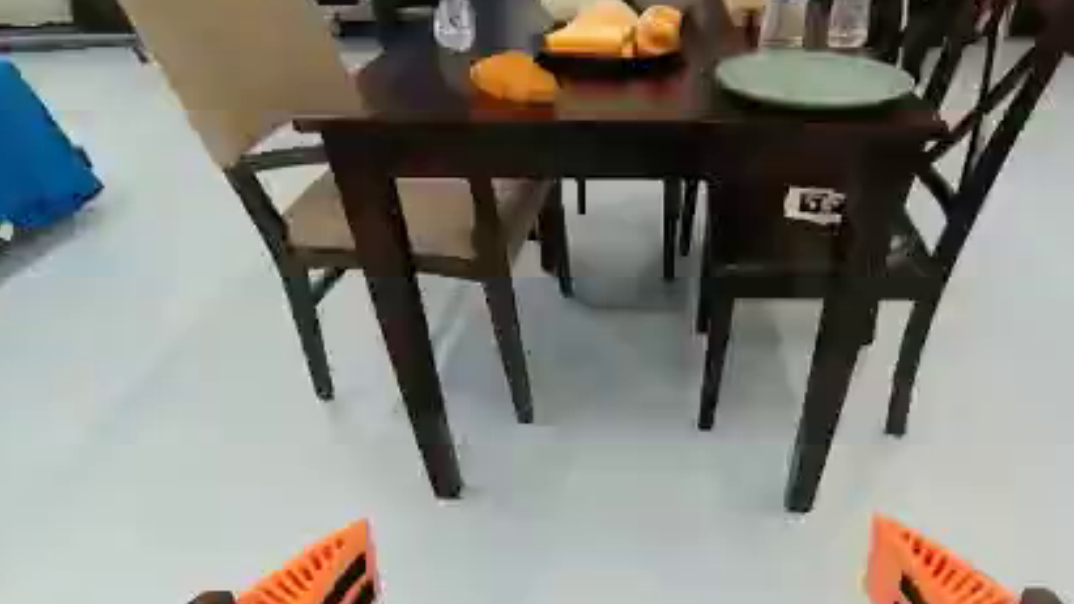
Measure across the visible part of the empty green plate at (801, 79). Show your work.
True span ≈ 25.8 cm
Edges: (714, 74), (915, 87)
Apparent span = √((915 - 714)² + (87 - 74)²) = 201 px
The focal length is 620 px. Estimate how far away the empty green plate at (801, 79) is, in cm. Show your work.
Distance from the camera = focal length × true span / apparent span = 620 × 25.8 / 201 = 79.6 cm
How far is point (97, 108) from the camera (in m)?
3.21
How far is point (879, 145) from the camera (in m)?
0.75
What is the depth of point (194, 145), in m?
2.78
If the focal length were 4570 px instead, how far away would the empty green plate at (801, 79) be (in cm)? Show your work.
Distance from the camera = focal length × true span / apparent span = 4570 × 25.8 / 201 = 586.6 cm
